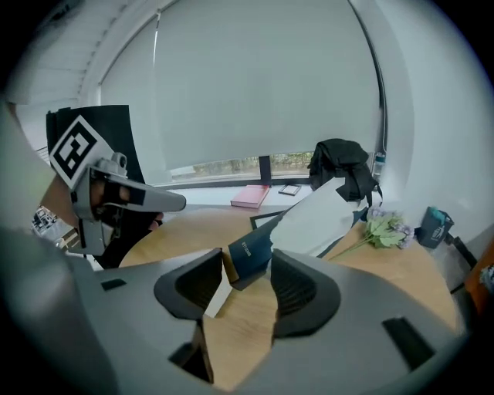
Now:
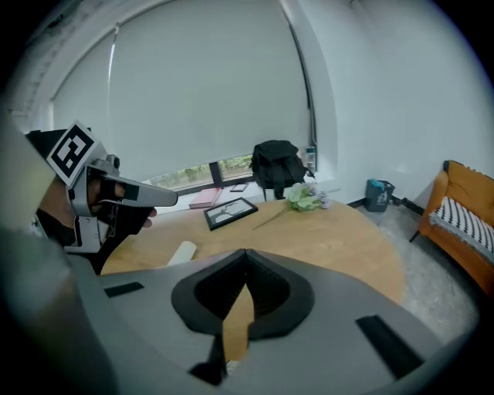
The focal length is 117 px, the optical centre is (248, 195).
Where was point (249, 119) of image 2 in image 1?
[313, 110]
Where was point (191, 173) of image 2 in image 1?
[236, 163]
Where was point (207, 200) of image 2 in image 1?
[252, 199]
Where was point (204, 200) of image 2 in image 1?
[249, 200]
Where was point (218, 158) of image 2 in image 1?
[268, 153]
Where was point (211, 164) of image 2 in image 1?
[261, 158]
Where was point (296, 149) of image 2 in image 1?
[367, 155]
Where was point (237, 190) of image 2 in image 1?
[287, 193]
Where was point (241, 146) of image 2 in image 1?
[299, 141]
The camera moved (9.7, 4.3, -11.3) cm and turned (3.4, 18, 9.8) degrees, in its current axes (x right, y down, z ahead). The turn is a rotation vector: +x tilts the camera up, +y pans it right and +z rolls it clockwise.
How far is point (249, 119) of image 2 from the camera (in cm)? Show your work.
In image 1: (313, 110)
Lens distortion: too large to triangulate
Depth ≈ 78.1 cm
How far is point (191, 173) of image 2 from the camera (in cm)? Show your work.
In image 1: (236, 163)
Lens distortion: small
Without the rotation = (236, 163) rotated by (-3.4, -18, -9.8) degrees = (192, 174)
Parallax in x = 192 - 191 = 1 px, too small to triangulate
Depth ≈ 100.3 cm
